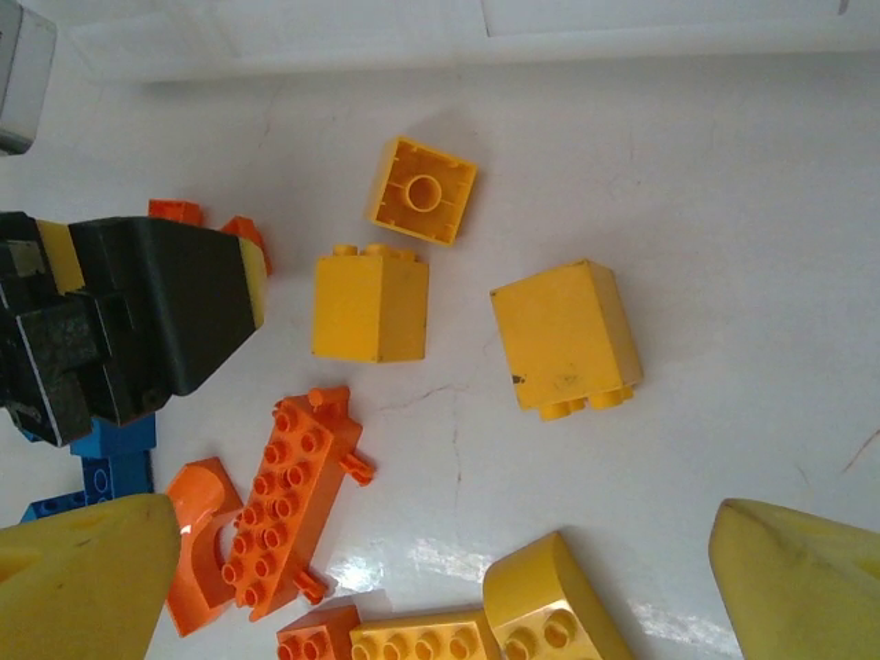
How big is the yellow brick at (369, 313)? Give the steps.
Real size ≈ 4.2 cm
Opposite edges: (367, 360), (374, 245)
Size in the image = √((374 − 367)² + (360 − 245)²) = 115 px
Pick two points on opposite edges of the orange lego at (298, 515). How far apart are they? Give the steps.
Real size ≈ 10.7 cm
Opposite edges: (266, 614), (342, 387)
Size in the image = √((342 − 266)² + (614 − 387)²) = 239 px
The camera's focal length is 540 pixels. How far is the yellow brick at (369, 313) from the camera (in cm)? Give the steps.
Distance = focal length × real size / size in the image = 540 × 4.2 / 115 = 19.7 cm
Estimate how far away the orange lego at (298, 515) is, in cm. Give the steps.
Distance = focal length × real size / size in the image = 540 × 10.7 / 239 = 24.2 cm
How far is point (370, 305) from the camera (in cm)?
19.2
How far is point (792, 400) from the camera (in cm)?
15.3
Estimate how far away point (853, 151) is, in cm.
14.6
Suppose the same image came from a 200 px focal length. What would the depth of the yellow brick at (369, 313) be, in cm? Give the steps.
Distance = focal length × real size / size in the image = 200 × 4.2 / 115 = 7.3 cm
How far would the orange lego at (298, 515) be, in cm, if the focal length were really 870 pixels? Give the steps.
Distance = focal length × real size / size in the image = 870 × 10.7 / 239 = 38.9 cm
